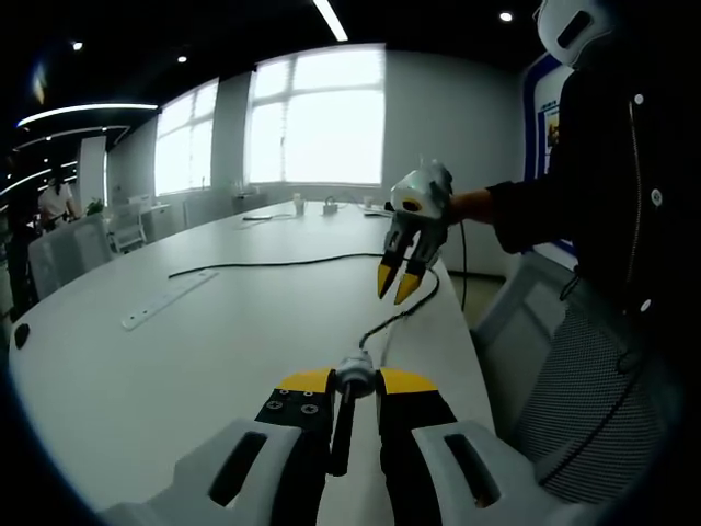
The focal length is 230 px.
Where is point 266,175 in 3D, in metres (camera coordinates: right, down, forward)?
(-1.089, -1.101, 2.566)

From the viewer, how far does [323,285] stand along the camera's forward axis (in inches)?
19.62

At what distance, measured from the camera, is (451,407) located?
0.703 ft

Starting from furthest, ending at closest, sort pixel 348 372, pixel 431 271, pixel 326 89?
pixel 326 89, pixel 431 271, pixel 348 372

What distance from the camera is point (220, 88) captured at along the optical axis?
218.1 centimetres

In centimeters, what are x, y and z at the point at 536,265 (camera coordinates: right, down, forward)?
(26.1, 0.1, 26.1)

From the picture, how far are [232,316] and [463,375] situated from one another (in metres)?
0.379

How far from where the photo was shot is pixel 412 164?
214.7cm

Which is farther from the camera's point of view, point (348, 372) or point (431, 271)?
point (431, 271)

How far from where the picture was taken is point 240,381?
23.5 centimetres

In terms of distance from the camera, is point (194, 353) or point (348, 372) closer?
point (348, 372)

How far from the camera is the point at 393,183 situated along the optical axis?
7.411 feet

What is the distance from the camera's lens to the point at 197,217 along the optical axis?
238.3cm

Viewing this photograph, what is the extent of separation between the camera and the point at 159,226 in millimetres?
2347

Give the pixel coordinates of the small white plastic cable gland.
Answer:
(352, 374)

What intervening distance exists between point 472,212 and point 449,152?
2.102m

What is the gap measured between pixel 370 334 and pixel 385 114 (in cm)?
238.5

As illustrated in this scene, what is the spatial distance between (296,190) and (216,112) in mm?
1855
